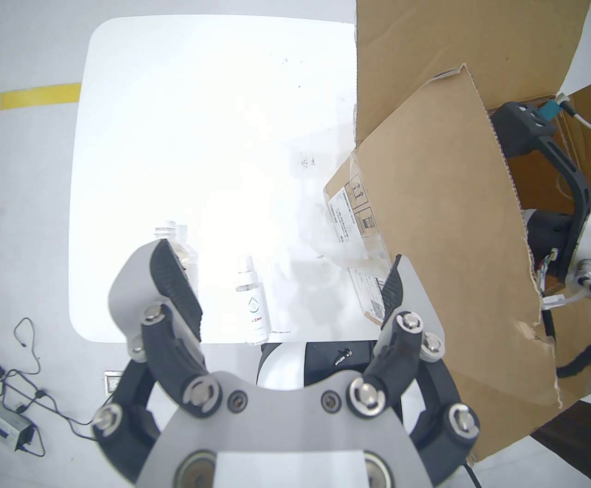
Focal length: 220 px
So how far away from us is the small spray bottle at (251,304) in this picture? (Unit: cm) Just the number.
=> 33.7
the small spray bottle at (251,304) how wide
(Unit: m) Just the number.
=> 0.039
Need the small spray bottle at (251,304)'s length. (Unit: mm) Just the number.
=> 137
